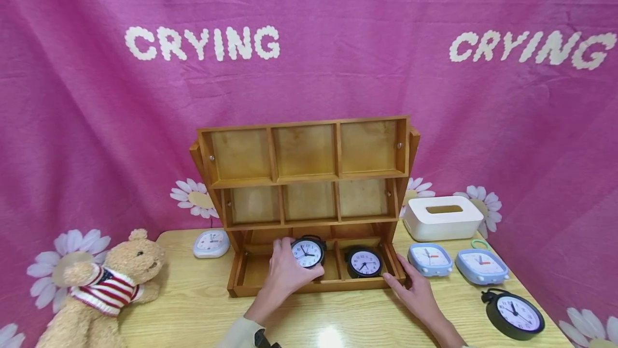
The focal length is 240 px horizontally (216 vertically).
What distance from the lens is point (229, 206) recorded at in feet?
1.853

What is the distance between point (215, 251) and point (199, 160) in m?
0.356

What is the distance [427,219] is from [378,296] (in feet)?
0.851

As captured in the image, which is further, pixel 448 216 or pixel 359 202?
pixel 448 216

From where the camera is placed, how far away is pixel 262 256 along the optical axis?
68.4 cm

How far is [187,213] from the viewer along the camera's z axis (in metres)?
0.769

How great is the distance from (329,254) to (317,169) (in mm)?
309

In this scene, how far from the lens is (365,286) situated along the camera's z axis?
0.581 meters

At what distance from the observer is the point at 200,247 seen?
695 mm

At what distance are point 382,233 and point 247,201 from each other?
37.2 centimetres

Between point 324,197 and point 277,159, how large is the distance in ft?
0.528

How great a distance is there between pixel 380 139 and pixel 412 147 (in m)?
0.070

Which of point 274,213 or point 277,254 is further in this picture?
point 274,213

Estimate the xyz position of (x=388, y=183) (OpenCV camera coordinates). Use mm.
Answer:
(197, 24, 571)

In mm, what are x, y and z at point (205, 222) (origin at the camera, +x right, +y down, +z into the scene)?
(-327, 175, 795)

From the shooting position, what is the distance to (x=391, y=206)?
568mm

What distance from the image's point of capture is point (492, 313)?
20.44 inches

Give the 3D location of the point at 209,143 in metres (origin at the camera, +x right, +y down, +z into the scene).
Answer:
(-0.193, -0.069, 0.485)

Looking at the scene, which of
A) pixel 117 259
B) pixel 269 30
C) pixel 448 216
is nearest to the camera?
pixel 269 30

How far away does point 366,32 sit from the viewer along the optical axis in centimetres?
47.4

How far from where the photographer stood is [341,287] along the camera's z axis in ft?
1.884

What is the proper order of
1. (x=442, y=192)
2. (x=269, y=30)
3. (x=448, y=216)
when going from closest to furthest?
(x=269, y=30), (x=448, y=216), (x=442, y=192)

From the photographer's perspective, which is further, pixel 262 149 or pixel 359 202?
pixel 359 202
